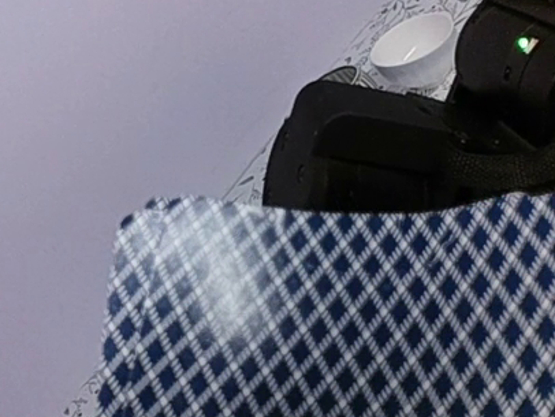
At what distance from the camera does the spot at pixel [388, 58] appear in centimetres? approx. 57.6 cm
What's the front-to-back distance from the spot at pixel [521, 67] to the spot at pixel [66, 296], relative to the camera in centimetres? approx. 42.6 cm
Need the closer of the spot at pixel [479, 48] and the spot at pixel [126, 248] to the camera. the spot at pixel [126, 248]
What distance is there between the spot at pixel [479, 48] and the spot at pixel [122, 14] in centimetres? approx. 51.9 cm
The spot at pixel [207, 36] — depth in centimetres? approx. 64.0 cm
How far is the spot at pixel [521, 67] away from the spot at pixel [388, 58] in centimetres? approx. 44.8 cm
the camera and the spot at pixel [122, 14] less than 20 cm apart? no
